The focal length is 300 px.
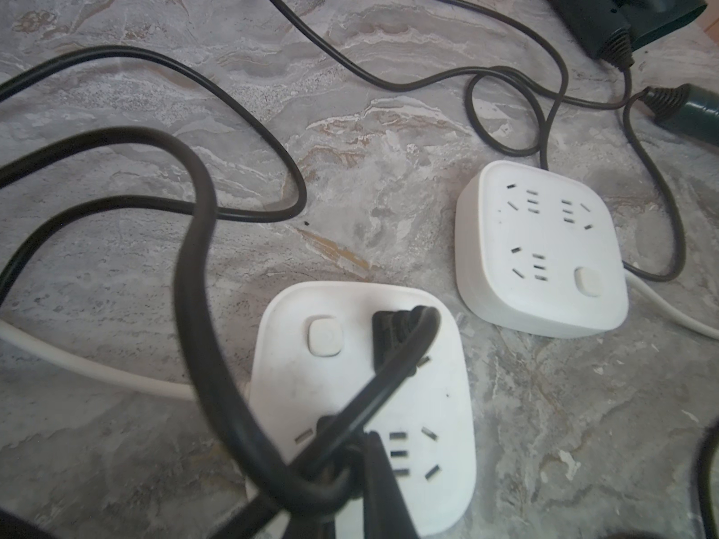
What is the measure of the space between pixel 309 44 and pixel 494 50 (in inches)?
6.79

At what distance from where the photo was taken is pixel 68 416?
12.2cm

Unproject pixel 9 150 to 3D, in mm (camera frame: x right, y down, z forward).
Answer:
(-184, -59, 153)

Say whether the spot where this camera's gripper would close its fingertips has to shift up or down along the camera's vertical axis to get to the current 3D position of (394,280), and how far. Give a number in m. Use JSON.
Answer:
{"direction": "up", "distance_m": 0.046}

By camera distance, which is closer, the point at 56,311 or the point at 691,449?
the point at 56,311

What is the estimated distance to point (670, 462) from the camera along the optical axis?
0.601ft

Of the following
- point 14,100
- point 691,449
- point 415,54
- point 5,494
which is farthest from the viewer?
point 415,54

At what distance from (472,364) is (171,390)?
15.6 centimetres

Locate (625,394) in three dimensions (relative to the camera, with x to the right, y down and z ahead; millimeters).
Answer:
(164, 73, 192)

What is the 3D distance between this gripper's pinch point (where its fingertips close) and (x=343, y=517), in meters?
0.037

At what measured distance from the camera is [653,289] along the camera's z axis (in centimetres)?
23.0

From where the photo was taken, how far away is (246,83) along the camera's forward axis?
0.673 ft

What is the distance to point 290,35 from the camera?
9.06 inches

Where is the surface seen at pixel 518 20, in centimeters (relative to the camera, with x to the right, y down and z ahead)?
(15.9, -23.4, 31.4)

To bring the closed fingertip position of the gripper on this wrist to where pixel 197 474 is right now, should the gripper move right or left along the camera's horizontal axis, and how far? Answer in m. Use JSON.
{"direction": "left", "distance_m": 0.067}

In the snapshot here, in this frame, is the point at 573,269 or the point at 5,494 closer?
the point at 5,494

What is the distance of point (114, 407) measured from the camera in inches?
5.00

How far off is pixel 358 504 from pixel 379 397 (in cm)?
5.5

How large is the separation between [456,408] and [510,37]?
328 mm

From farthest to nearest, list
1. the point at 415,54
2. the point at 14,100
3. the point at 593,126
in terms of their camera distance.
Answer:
the point at 593,126, the point at 415,54, the point at 14,100

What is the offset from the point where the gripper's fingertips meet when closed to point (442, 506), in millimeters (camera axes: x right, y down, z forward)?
(36, 34, 23)

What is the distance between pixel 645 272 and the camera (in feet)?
0.737

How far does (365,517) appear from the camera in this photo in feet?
0.239

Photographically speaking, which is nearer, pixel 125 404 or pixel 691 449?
pixel 125 404

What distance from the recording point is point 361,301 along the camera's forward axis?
0.461ft

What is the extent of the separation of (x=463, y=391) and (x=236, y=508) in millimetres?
109
